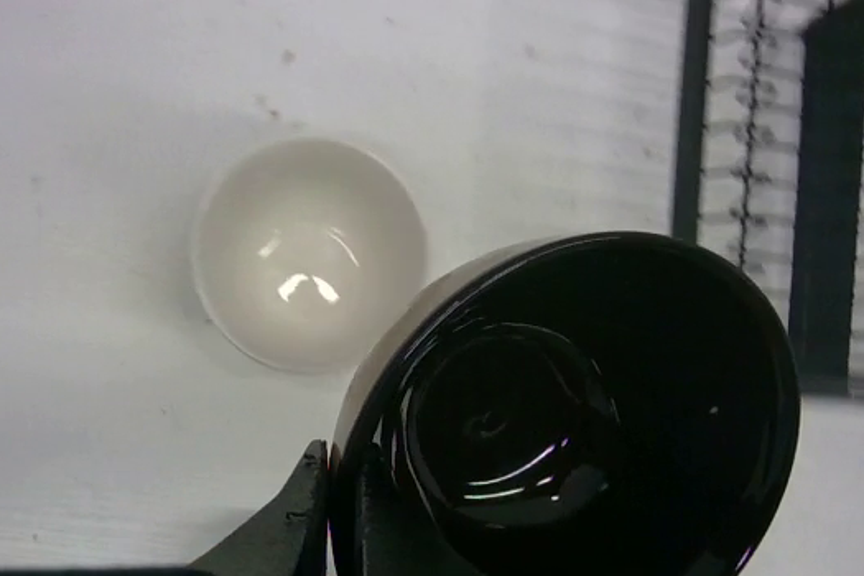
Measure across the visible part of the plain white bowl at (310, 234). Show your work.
True span ≈ 11.8 cm
Edge pixels: (228, 336), (384, 165)
Span in pixels = √((384 - 228)² + (336 - 165)²) = 231 px
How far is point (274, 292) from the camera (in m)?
0.40
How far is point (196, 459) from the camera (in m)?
0.39
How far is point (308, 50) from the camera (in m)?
0.40
